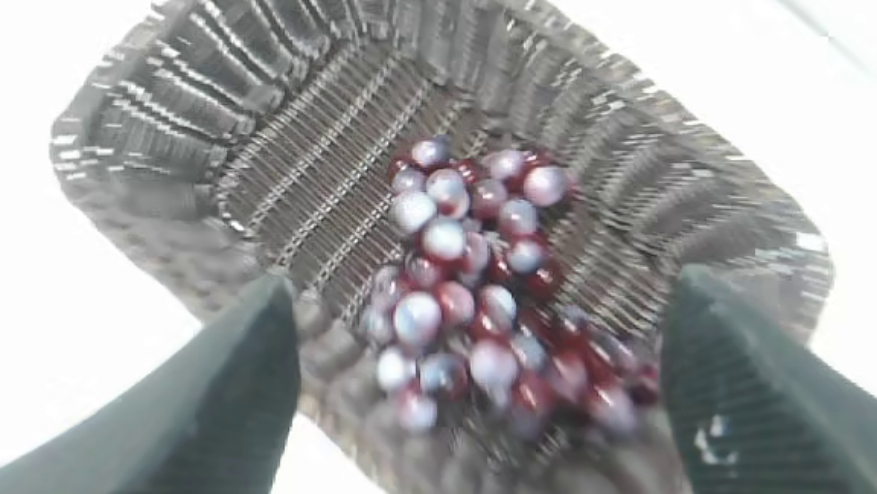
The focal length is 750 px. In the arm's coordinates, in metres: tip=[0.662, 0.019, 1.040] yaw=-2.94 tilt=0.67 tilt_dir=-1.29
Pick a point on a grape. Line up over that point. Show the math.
Grape: pixel (481, 282)
Going straight down, the gripper lands at: (503, 354)
Error right in the image ≈ -0.010 m
Error up in the image ≈ 0.034 m
Image right, in the arm's axes = (cos(yaw), sin(yaw)) = (cos(-2.94), sin(-2.94)) = (-0.980, -0.200)
Image up, in the arm's axes = (-sin(yaw), cos(yaw)) = (0.200, -0.980)
Move = error right · image right + error up · image up = -0.010 · (-0.980, -0.200) + 0.034 · (0.200, -0.980) = (0.017, -0.031) m
Target = tip + move = (0.662, 0.019) + (0.017, -0.031) = (0.679, -0.012) m
Length of the move = √(0.017² + (-0.031)²) = 0.035 m
Lined up before the move (within 0.02 m)? 0.035 ≥ 0.02, so no
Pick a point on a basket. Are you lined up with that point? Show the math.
Basket: pixel (183, 86)
Going straight down, the gripper lands at: (503, 354)
Error right in the image ≈ -0.153 m
Error up in the image ≈ 0.127 m
Image right, in the arm's axes = (cos(yaw), sin(yaw)) = (cos(-2.94), sin(-2.94)) = (-0.980, -0.200)
Image up, in the arm's axes = (-sin(yaw), cos(yaw)) = (0.200, -0.980)
Move = error right · image right + error up · image up = -0.153 · (-0.980, -0.200) + 0.127 · (0.200, -0.980) = (0.175, -0.094) m
Target = tip + move = (0.662, 0.019) + (0.175, -0.094) = (0.837, -0.075) m
Length of the move = √(0.175² + (-0.094)²) = 0.199 m
Lined up (within 0.02 m)? 0.199 ≥ 0.02, so no
